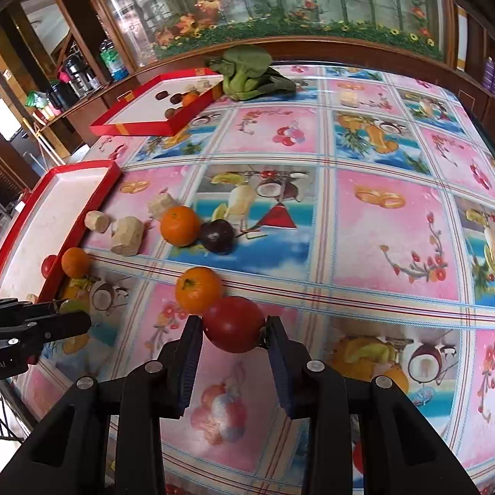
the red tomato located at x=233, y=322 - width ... 3.1 cm
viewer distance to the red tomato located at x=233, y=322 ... 10.8 cm
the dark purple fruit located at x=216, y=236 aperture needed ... 2.8 cm
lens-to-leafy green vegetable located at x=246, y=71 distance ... 28.2 cm
